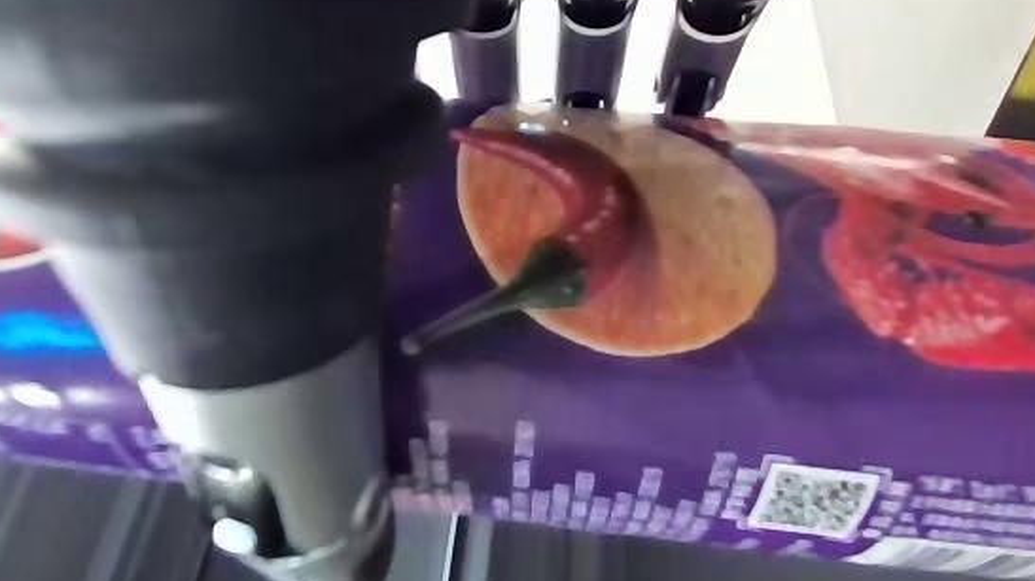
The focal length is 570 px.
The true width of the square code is 1.6 centimetres.
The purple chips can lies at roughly 8.0 centimetres from the camera.
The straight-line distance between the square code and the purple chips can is 2.3 centimetres.
